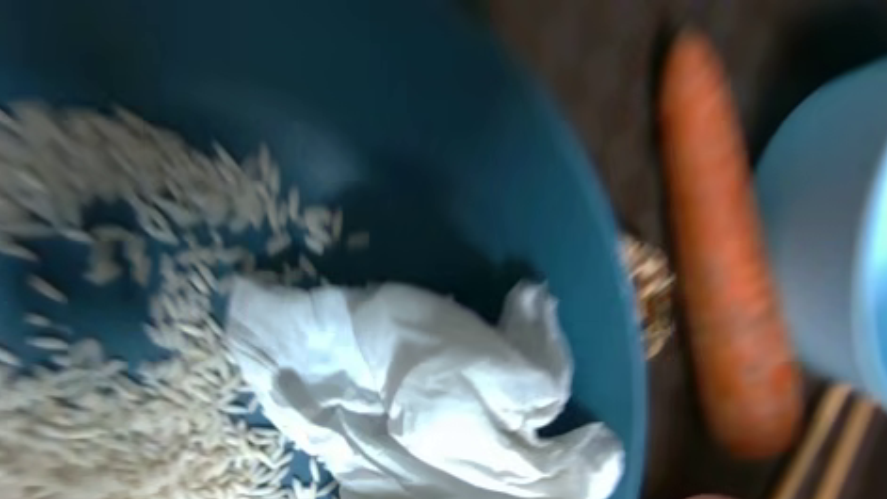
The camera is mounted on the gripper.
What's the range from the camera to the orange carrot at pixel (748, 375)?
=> Maybe 188 mm.
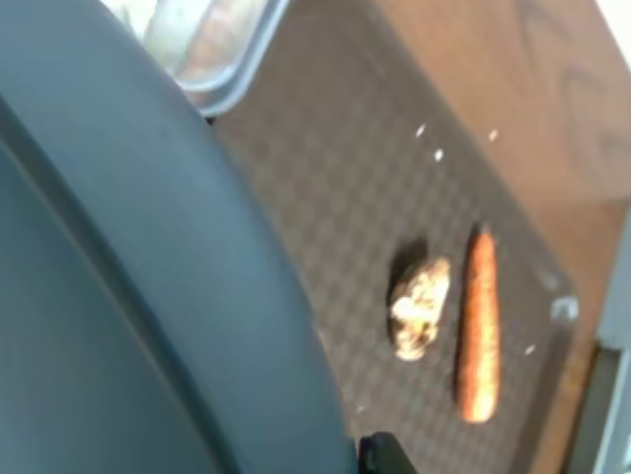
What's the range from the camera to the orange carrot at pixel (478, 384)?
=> Maybe 444 mm.
